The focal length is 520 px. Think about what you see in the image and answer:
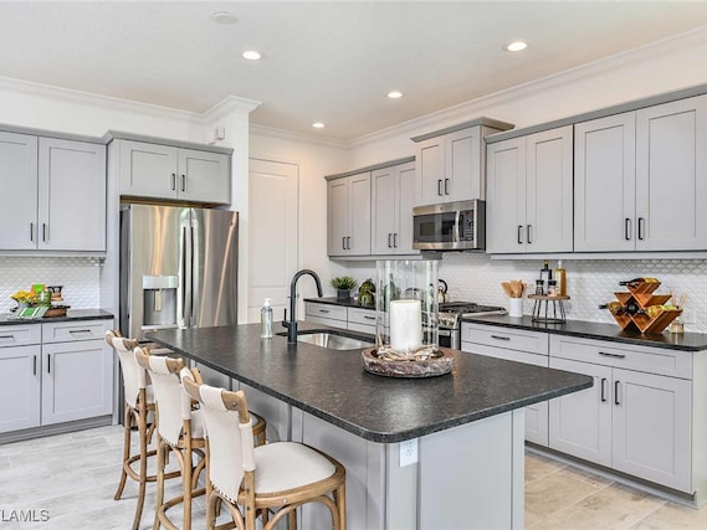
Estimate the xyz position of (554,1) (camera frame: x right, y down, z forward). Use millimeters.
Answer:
(1127, -1474, 2872)

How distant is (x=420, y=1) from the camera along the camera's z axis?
290 centimetres

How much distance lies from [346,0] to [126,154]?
2399 mm

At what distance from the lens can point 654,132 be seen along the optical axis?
3.13 meters

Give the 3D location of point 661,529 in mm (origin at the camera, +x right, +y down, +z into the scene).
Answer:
(1533, 1317, 2546)

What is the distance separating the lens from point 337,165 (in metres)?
6.28

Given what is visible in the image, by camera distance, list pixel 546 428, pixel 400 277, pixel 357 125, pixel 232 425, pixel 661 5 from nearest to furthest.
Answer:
pixel 232 425, pixel 400 277, pixel 661 5, pixel 546 428, pixel 357 125

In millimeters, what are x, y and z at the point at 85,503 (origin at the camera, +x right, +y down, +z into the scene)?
(-1477, 1314, 2860)

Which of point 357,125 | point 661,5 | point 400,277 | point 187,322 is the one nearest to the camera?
point 400,277

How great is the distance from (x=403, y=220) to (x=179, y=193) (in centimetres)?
210

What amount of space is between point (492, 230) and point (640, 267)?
3.61 ft

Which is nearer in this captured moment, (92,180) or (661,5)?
(661,5)

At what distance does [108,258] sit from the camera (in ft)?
14.5

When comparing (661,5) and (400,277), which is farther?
(661,5)

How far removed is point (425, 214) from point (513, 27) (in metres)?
1.78

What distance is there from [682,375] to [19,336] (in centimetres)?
440

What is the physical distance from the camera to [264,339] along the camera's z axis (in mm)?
2856

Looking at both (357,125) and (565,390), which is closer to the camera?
(565,390)

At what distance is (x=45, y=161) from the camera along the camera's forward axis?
415 centimetres

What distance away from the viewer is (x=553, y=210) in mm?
3692

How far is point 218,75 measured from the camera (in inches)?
159

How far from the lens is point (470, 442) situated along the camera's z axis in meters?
1.74

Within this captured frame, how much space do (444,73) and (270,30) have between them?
142 cm
